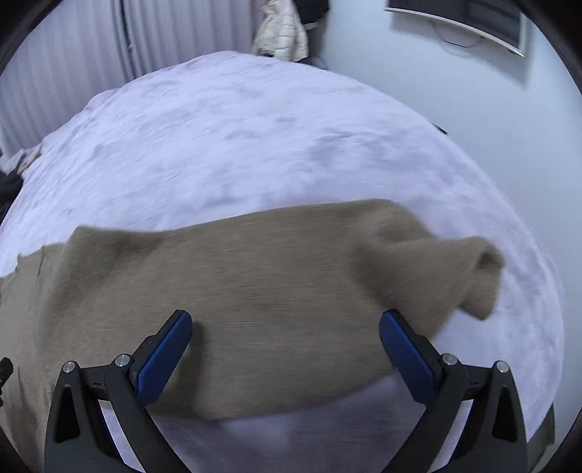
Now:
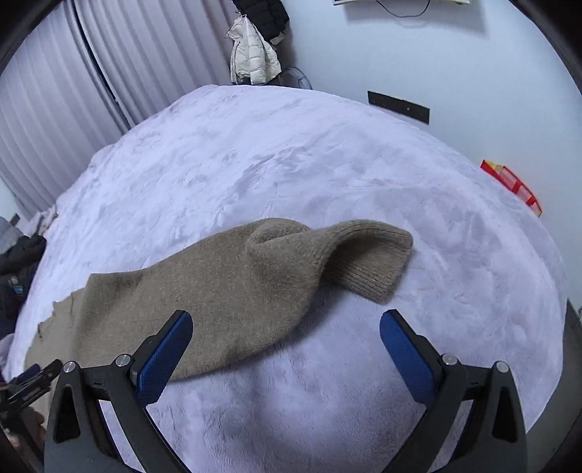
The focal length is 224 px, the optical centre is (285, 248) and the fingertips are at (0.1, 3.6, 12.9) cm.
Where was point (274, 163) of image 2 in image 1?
[358, 143]
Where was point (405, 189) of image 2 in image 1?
[487, 213]
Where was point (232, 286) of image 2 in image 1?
[334, 286]
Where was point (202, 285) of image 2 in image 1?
[284, 275]
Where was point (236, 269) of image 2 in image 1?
[337, 262]
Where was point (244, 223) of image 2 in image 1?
[341, 202]
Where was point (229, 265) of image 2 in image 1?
[326, 255]
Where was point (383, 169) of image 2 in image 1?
[467, 188]
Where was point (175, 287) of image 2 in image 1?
[233, 271]
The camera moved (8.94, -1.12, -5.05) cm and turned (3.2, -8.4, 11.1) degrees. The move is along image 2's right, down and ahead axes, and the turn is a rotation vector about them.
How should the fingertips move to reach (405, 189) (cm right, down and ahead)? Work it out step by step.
Same point in image 1: (487, 213)
Lens distortion: too large to triangulate
Depth by eye ≈ 16.2 cm
Right of the camera ≈ 10.0 cm
Down from the camera ≈ -4.9 cm
From the fingertips = (right, down, depth) − fingertips = (10.0, -4.9, 16.2) − (0.1, 3.6, 12.9) = (9.9, -8.5, 3.3) cm
Between the fingers? no
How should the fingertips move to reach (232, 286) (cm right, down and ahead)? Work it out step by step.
Same point in image 1: (334, 286)
Lens distortion: small
Without the rotation = (334, 286) rotated by (-3.2, 8.4, -11.1) degrees = (379, 287)
Parallax in x = 379 − 232 = 147 px
Pixels from centre = 379 − 285 = 94 px
Depth = (focal length × move right − pixels from centre × move ahead) / parallax = (224 × 8.94 − 94 × (-5.05)) / 147 = (2002.56 − (-474.7)) / 147 = 2477.26 / 147 = 16.9 cm
Right of the camera = (x − centre x) × depth / focal length = (232 − 285) × 16.9 / 224 = -4.0 cm
Down from the camera = (y − centre y) × depth / focal length = (286 − 248) × 16.9 / 224 = 2.9 cm
From the fingertips = (right, down, depth) − fingertips = (-4.0, 2.9, 16.9) − (0.1, 3.6, 12.9) = (-4.1, -0.7, 4.0) cm
Between the fingers? no
